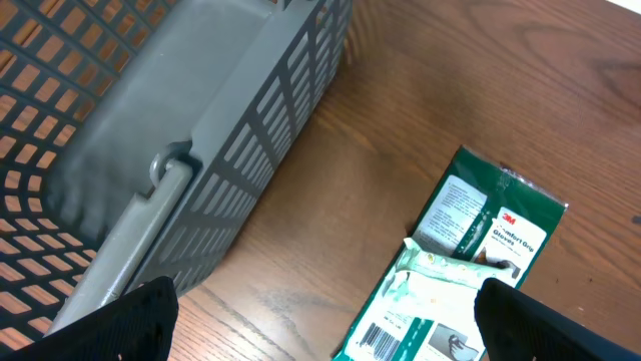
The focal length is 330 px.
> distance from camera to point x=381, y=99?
approximately 427 mm
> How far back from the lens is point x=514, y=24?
approximately 446 mm
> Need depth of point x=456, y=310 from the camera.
approximately 341 mm
